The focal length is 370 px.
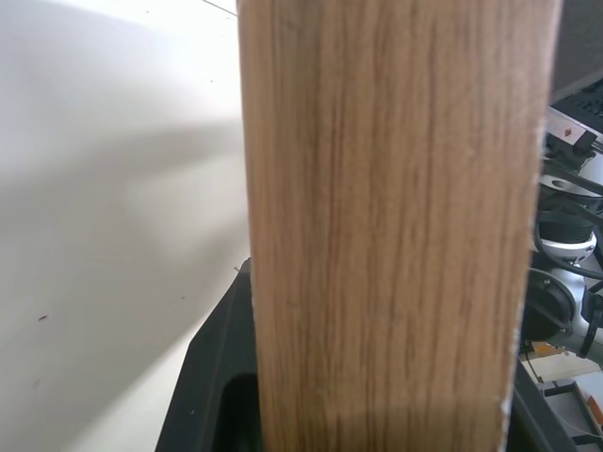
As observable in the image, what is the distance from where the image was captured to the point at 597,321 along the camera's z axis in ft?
0.999

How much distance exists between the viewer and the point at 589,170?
22.6cm

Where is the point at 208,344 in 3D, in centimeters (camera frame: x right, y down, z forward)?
(-1.7, 2.2, 6.9)

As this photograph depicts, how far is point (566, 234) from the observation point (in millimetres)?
281

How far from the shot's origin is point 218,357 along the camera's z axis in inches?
2.60

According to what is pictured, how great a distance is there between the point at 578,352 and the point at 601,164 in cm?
18.8

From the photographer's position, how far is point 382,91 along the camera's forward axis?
4.9cm

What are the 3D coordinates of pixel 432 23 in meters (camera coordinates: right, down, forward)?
(0.017, -0.027, 0.048)

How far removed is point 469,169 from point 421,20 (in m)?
0.021

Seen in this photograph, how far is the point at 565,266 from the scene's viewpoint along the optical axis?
11.51 inches

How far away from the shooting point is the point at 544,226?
11.17 inches

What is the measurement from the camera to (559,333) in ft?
1.030

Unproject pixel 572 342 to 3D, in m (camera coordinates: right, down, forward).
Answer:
(0.232, 0.099, 0.314)

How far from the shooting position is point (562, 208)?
0.271 m
